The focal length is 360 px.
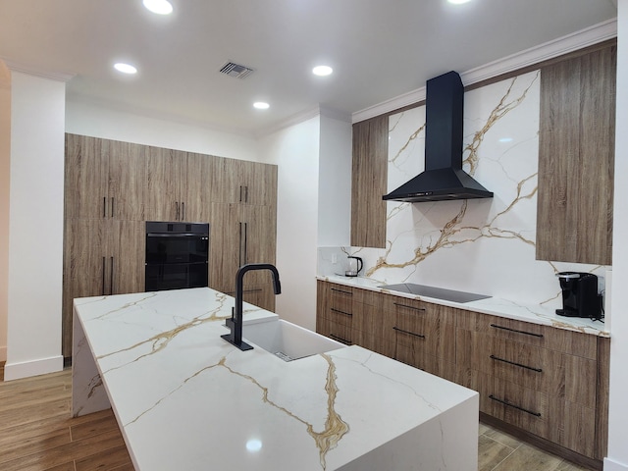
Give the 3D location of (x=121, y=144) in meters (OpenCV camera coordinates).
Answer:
(-1.90, -0.89, 3.52)

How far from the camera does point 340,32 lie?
2.43 metres

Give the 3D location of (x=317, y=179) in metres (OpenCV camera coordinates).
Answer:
(0.04, -0.63, 3.99)

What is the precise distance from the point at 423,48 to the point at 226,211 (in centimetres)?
262

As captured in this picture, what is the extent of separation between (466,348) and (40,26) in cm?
369

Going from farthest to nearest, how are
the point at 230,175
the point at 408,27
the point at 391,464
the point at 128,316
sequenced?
the point at 230,175 > the point at 408,27 > the point at 128,316 > the point at 391,464

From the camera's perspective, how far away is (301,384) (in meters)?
1.16

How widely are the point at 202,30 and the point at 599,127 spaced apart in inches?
106

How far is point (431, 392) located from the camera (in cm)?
112

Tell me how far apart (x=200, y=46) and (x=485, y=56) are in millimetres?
2141

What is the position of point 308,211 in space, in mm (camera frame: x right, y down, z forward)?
(-62, -275, 4105)

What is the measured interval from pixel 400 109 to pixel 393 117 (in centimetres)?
11

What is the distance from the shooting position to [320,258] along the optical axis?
13.0 ft

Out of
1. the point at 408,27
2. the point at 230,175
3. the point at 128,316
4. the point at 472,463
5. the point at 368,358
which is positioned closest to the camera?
the point at 472,463

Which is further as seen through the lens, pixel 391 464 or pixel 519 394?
pixel 519 394

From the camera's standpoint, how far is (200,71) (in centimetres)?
306

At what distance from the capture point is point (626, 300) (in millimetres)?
1836

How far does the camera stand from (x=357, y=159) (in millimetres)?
4160

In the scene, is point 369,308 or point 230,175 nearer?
point 369,308

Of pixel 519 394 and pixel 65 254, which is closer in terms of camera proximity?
pixel 519 394

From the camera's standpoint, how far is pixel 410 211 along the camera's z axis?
357cm

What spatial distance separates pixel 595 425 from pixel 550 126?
192 centimetres

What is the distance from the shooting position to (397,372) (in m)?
1.28
